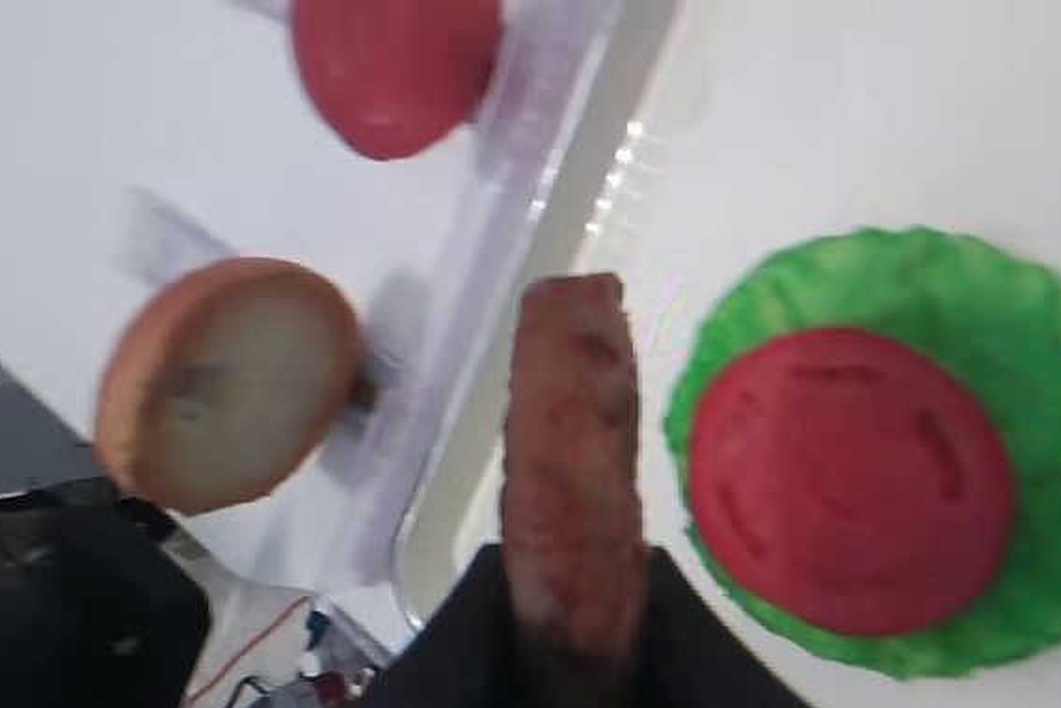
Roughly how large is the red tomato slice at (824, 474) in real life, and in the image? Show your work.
Real size ≈ 8.4 cm
Edges: (693, 436), (1009, 529)
Size in pixels = √((1009 − 693)² + (529 − 436)²) = 329 px
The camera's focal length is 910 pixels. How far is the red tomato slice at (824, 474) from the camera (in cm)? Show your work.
Depth = focal length × real size / size in pixels = 910 × 8.4 / 329 = 23.2 cm
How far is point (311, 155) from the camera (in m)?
0.36
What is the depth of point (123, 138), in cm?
40.9
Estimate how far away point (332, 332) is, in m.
0.33
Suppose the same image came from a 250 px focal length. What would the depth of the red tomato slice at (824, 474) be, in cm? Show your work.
Depth = focal length × real size / size in pixels = 250 × 8.4 / 329 = 6.4 cm
